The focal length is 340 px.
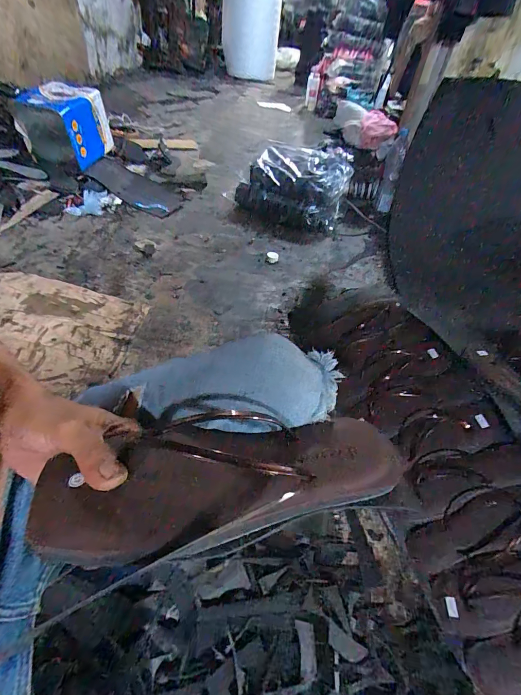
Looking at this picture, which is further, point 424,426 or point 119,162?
point 119,162

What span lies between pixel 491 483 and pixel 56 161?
170.7 cm

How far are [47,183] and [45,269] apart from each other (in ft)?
1.691

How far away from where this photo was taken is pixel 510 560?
51.7 centimetres

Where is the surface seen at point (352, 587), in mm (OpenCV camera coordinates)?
(148, 385, 540)

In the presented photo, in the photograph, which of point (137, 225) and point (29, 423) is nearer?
point (29, 423)

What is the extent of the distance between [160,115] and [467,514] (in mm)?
2430

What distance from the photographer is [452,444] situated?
628 millimetres

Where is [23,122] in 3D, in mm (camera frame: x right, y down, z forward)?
(-911, -865, 1292)

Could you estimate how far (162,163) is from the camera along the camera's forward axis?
5.061 feet

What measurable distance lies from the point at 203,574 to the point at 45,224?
3.949 feet

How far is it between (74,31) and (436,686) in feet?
9.468

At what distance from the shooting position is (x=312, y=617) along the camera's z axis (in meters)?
0.499

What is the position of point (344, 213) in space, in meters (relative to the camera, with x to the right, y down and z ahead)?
(0.328, -0.525, 1.318)

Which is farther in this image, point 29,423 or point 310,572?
point 310,572

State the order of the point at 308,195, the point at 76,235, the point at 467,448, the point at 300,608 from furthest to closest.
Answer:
1. the point at 308,195
2. the point at 76,235
3. the point at 467,448
4. the point at 300,608

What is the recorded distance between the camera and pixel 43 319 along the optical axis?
0.838 metres

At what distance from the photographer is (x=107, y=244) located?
113.1 cm

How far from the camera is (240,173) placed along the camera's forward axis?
1371 millimetres

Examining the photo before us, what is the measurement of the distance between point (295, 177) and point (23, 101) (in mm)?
1075

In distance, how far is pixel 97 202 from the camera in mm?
1288

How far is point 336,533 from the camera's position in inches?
23.51

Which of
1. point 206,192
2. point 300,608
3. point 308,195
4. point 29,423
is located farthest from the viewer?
point 206,192
